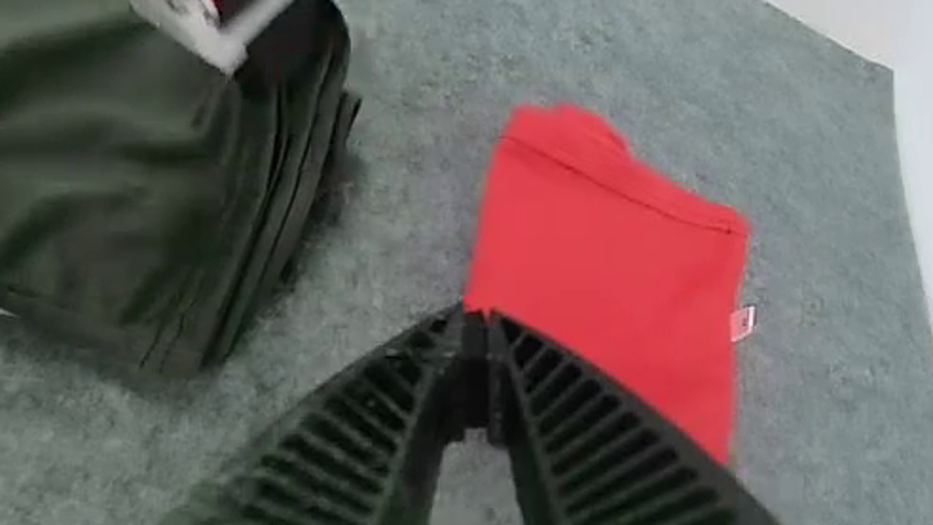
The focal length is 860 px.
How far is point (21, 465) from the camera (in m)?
0.273
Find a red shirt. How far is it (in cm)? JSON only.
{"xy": [602, 271], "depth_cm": 41.8}
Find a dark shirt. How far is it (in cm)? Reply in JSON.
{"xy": [101, 186], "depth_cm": 32.2}
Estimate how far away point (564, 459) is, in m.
0.098
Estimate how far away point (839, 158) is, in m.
0.639
